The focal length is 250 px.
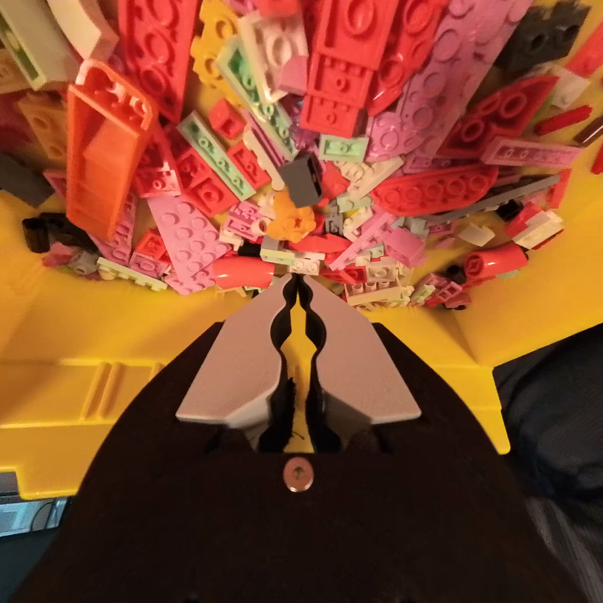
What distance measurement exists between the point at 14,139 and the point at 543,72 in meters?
0.17

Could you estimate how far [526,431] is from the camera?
1.002ft

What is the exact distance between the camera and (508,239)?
0.14 metres

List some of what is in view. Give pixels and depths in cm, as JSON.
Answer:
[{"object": "yellow bin", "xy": [97, 342], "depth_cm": 12.4}]

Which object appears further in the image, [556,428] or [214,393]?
[556,428]

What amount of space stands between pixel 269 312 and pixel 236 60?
0.07m

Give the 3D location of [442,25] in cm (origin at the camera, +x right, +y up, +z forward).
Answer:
(3.6, 6.9, 6.4)

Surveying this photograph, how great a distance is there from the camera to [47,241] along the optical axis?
0.375 ft

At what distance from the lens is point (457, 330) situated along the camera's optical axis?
0.20m

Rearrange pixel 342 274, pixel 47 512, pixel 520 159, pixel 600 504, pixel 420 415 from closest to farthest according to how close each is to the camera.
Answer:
pixel 420 415 < pixel 520 159 < pixel 342 274 < pixel 600 504 < pixel 47 512

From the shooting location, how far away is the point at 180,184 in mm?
92

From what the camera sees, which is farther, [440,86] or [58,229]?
[58,229]

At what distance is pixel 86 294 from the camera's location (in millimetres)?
132

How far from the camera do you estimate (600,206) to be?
4.87 inches

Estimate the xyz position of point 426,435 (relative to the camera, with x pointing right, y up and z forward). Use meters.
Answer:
(0.030, -0.032, 0.061)

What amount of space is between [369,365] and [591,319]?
0.14 meters

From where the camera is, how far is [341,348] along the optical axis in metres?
0.09

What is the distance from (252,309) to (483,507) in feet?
0.28
